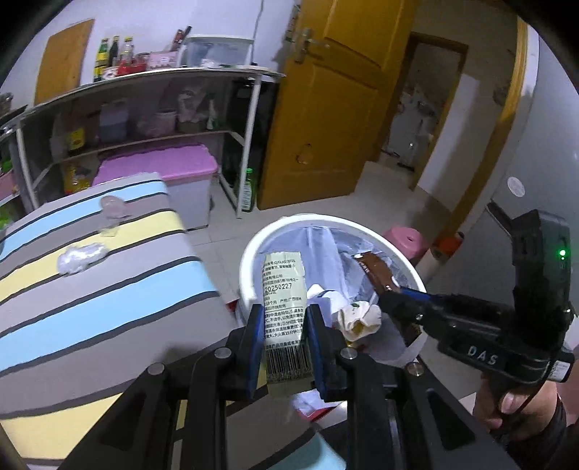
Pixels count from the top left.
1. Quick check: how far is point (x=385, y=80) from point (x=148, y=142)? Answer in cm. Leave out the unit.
150
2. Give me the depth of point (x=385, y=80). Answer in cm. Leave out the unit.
105
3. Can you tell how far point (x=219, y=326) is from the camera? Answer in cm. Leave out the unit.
18
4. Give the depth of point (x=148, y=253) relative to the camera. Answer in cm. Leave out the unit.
22
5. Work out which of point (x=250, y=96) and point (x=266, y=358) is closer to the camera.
point (x=266, y=358)
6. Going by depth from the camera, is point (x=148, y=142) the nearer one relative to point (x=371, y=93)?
yes
